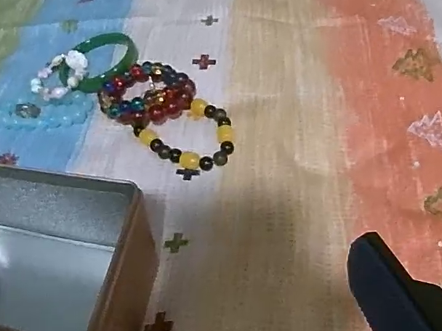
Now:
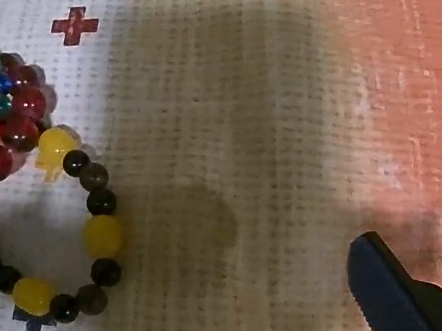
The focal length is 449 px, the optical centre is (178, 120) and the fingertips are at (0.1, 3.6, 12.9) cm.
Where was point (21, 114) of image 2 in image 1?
[185, 89]
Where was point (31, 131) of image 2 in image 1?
[189, 96]
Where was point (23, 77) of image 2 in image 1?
[183, 77]
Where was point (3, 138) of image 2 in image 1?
[175, 97]
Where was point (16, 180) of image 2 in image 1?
[176, 121]
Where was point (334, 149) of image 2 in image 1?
[328, 111]
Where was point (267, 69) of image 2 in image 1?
[295, 81]
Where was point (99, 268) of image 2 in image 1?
[224, 145]
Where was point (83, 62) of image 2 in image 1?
[209, 77]
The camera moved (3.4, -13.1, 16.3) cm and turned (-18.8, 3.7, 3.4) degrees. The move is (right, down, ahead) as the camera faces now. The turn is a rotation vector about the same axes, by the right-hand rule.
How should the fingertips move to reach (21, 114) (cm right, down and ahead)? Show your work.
Same point in image 1: (185, 89)
Lens distortion: small
With the camera's turn undone = (185, 89) rotated by (18.8, -3.7, -3.4) degrees = (148, -68)
Disparity in y = -68 - 114 = -182 px
Pixels from centre = -68 - 120 = -188 px
Depth = (focal length * move down - pixels from centre * move ahead) / disparity = (449 * (-13.1) - (-188) * 16.3) / (-182) = (-5881.9 - (-3064.4)) / (-182) = -2817.5 / (-182) = 15.5 cm
Right of the camera ≈ -5.7 cm
Down from the camera ≈ -0.2 cm
From the fingertips = (right, down, depth) - fingertips = (-5.7, -0.2, 15.5) - (0.1, 3.6, 12.9) = (-5.8, -3.8, 2.6) cm
Would the fingertips close on that exact spot? no
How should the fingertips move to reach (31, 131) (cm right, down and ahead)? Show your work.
Same point in image 1: (189, 96)
Lens distortion: small
With the camera's turn undone = (189, 96) rotated by (18.8, -3.7, -3.4) degrees = (153, -60)
Disparity in y = -60 - 131 = -191 px
Pixels from centre = -60 - 120 = -180 px
Depth = (focal length * move down - pixels from centre * move ahead) / disparity = (449 * (-13.1) - (-180) * 16.3) / (-191) = (-5881.9 - (-2934)) / (-191) = -2947.9 / (-191) = 15.4 cm
Right of the camera ≈ -5.2 cm
Down from the camera ≈ 0.4 cm
From the fingertips = (right, down, depth) - fingertips = (-5.2, 0.4, 15.4) - (0.1, 3.6, 12.9) = (-5.3, -3.2, 2.5) cm
Would the fingertips close on that exact spot? no
